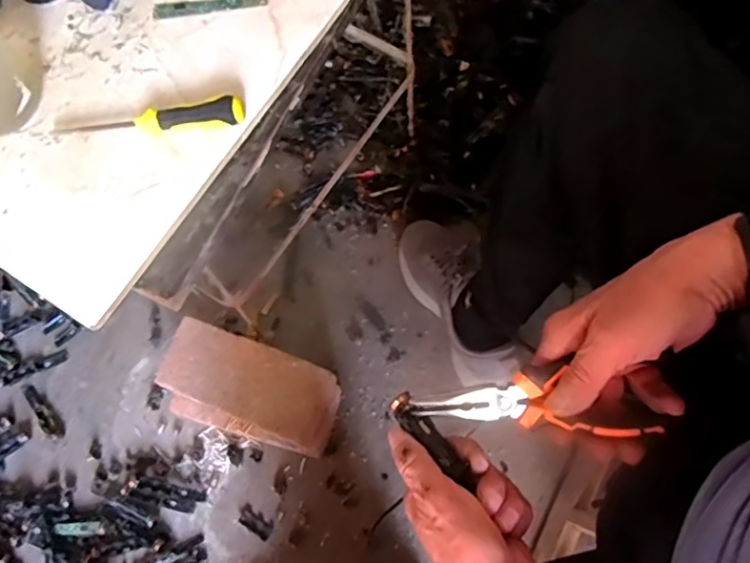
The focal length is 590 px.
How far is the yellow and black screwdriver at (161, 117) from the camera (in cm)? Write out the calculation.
Edges: (53, 129), (244, 108)
Real size across the view ≈ 14.9 cm
Apparent size = √((244 − 53)² + (129 − 108)²) = 192 px
Depth = focal length × real size ÷ apparent size = 590 × 14.9 ÷ 192 = 45.8 cm
